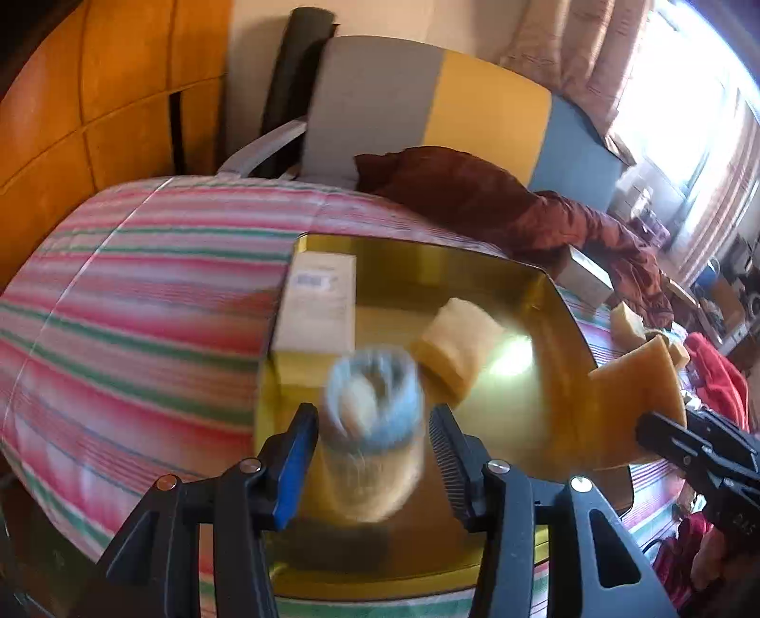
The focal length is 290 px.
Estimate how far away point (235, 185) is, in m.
0.402
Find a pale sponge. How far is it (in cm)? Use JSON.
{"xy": [463, 335], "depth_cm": 23.0}
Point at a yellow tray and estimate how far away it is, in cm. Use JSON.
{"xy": [418, 552], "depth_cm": 15.7}
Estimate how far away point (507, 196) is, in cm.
35.0
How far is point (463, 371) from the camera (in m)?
0.213
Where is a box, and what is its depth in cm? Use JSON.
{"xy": [579, 273], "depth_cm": 36.4}
